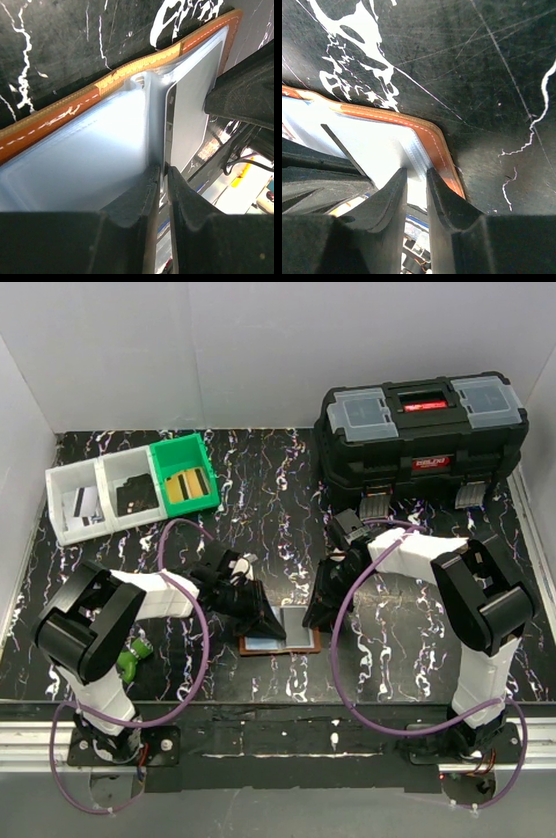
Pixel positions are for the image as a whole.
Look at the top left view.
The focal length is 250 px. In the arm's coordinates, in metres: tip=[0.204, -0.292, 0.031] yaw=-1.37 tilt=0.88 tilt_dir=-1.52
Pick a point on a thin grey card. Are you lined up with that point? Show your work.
Thin grey card: pixel (193, 114)
Going straight down, the gripper lands at: (147, 157)
Error right in the image ≈ 0.044 m
Error up in the image ≈ 0.003 m
Image right, in the arm's axes = (cos(yaw), sin(yaw)) = (cos(-1.37), sin(-1.37)) = (0.199, -0.980)
Image up, in the arm's axes = (-sin(yaw), cos(yaw)) = (0.980, 0.199)
Move = error right × image right + error up × image up = 0.044 × (0.199, -0.980) + 0.003 × (0.980, 0.199) = (0.012, -0.043) m
Goal = tip + move = (0.204, -0.292) + (0.012, -0.043) = (0.216, -0.335) m
Length of the move = √(0.012² + (-0.043)²) = 0.045 m
Lined up (within 0.02 m)? 0.045 ≥ 0.02, so no
